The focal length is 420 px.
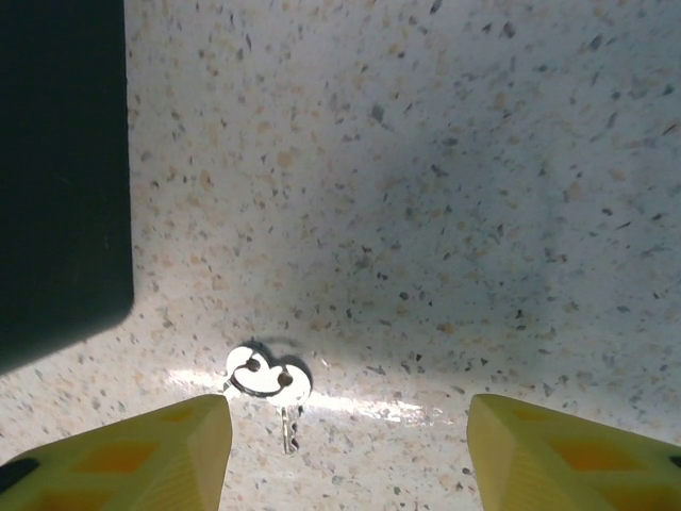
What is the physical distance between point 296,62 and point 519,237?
72 mm

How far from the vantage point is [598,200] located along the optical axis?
0.320ft

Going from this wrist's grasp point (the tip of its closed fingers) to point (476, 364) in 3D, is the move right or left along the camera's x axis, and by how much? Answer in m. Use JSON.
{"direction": "right", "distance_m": 0.034}

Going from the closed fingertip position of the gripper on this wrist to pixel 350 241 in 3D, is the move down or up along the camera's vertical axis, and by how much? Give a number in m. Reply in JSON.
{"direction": "up", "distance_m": 0.040}

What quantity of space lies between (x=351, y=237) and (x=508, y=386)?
57 mm

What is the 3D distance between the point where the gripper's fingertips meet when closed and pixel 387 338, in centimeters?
2.7

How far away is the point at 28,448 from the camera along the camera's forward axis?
0.15 meters

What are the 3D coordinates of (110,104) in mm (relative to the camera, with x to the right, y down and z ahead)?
(-64, -43, 114)

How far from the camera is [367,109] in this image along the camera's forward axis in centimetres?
10.5

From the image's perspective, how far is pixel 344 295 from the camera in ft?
0.38

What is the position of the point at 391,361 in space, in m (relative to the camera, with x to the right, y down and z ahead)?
(0.014, 0.028, 0.115)

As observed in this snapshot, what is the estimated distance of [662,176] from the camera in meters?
0.09

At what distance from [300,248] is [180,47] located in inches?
2.51

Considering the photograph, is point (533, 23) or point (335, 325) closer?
point (533, 23)

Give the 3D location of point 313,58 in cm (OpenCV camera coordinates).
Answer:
(-0.7, -5.1, 10.6)

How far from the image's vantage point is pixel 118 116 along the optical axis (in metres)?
0.12

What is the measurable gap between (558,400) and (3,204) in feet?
0.46

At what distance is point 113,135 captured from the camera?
0.379ft

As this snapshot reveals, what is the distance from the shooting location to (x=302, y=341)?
119 mm

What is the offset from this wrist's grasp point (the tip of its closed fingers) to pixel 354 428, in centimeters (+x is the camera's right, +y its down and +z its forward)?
(0.2, 1.4, 2.8)

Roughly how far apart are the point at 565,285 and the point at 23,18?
13.9 cm

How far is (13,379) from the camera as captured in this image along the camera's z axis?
14.5 centimetres

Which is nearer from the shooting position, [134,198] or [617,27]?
[617,27]

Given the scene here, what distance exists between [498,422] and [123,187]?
0.12 metres

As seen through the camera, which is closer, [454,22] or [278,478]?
[454,22]
